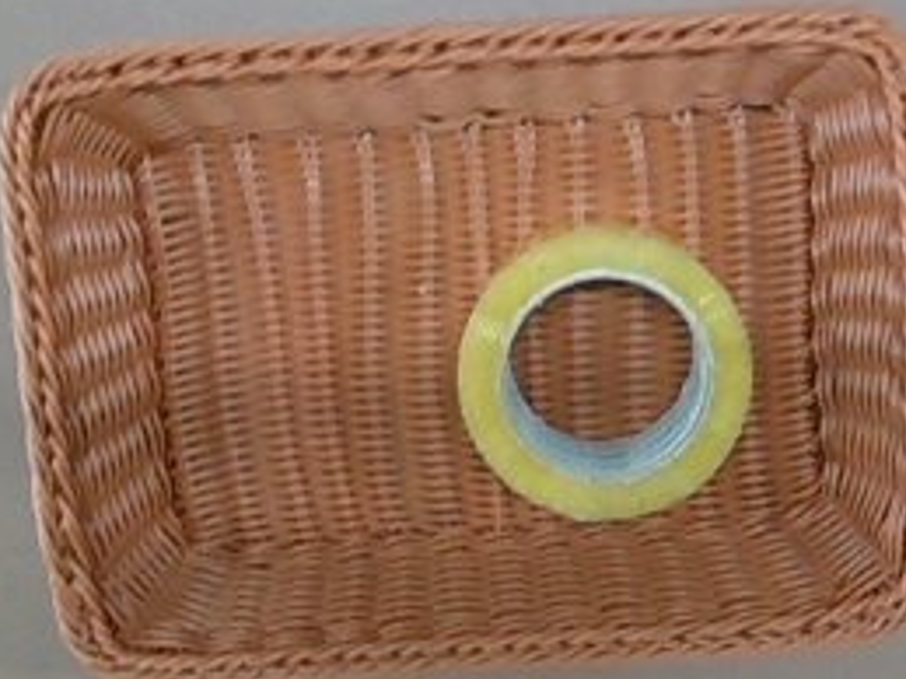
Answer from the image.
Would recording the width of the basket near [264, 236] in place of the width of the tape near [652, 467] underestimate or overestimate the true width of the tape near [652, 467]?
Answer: Overestimate.
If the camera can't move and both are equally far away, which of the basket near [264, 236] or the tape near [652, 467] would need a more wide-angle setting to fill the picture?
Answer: The basket.
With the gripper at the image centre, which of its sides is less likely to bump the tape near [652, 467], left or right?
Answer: Left.
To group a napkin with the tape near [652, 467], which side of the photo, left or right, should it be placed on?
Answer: Right.
